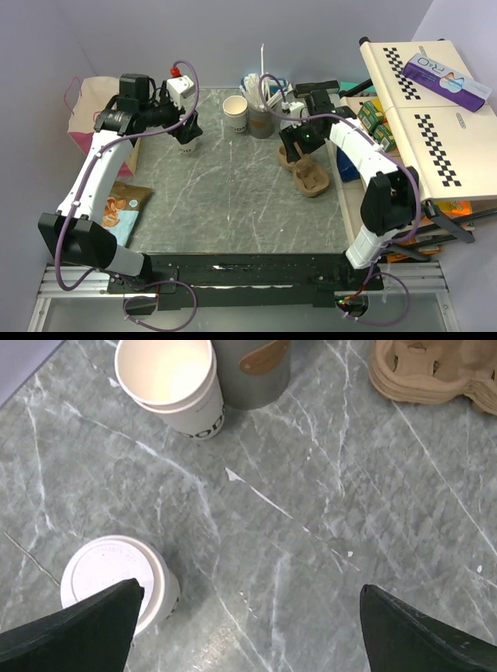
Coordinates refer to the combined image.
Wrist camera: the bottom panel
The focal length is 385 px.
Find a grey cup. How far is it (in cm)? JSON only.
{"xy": [250, 349], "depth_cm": 35.9}
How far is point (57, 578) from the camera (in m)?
0.44
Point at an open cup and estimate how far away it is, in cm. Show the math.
Location: (165, 362)
Edge pixels: (121, 386), (216, 368)
Apparent size = sqrt((216 - 121)**2 + (386 - 368)**2) = 97 px
Real size ~ 8.5 cm
Distance = focal length * real size / apparent size = 385 * 8.5 / 97 = 33.7 cm
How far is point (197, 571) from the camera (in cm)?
43.2
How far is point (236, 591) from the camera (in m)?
0.43
